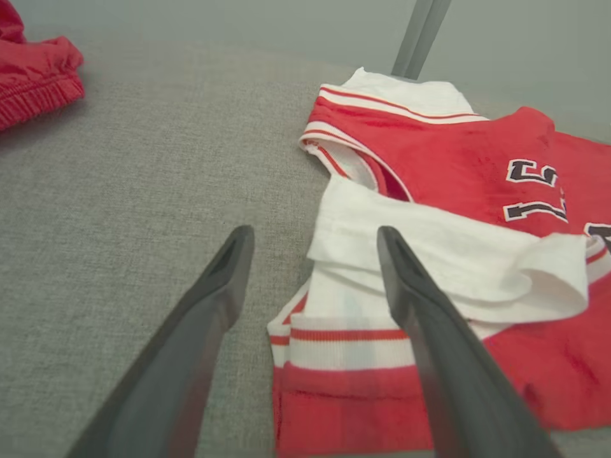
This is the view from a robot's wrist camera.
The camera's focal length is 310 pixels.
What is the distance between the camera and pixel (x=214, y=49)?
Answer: 312 mm
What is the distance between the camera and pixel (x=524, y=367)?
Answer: 125 mm
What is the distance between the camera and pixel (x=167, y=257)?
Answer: 148 mm
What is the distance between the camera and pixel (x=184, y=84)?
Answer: 247 mm
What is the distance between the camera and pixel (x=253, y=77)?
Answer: 275 mm
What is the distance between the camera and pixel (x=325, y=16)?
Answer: 568 mm
